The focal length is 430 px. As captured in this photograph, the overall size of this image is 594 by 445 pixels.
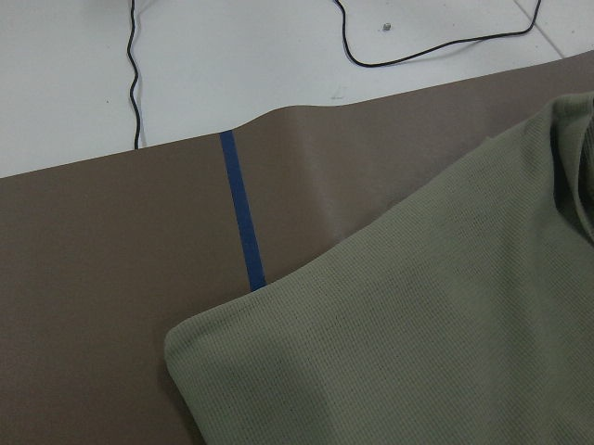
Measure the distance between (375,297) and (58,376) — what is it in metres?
0.19

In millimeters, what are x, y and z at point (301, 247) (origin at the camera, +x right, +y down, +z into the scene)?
(2, 15, 283)

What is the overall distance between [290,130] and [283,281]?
125mm

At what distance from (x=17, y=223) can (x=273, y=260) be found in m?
0.18

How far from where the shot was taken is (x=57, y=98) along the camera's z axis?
0.51m

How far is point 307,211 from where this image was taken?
11.65 inches

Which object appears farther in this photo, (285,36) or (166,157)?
(285,36)

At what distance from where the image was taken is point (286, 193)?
0.30 meters

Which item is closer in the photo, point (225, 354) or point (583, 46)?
point (225, 354)

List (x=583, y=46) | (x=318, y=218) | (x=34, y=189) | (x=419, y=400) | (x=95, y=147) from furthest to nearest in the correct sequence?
(x=583, y=46) > (x=95, y=147) > (x=34, y=189) > (x=318, y=218) > (x=419, y=400)

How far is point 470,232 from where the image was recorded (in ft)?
0.93

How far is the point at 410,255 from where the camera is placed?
10.84 inches

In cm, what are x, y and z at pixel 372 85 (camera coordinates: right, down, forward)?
(8.8, -16.4, 50.7)

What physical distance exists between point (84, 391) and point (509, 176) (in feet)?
0.99

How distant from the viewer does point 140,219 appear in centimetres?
30.0

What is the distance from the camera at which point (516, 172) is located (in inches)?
11.87

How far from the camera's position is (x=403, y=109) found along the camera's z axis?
0.34 m

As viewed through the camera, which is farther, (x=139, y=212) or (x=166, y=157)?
(x=166, y=157)

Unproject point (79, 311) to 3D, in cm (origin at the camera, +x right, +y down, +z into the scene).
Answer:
(-13.6, 5.4, 26.8)

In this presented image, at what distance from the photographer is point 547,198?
0.29 metres

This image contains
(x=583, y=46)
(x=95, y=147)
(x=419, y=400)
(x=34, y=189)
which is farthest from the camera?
(x=583, y=46)

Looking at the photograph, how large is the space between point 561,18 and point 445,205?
442 mm

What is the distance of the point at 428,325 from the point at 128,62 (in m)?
0.48
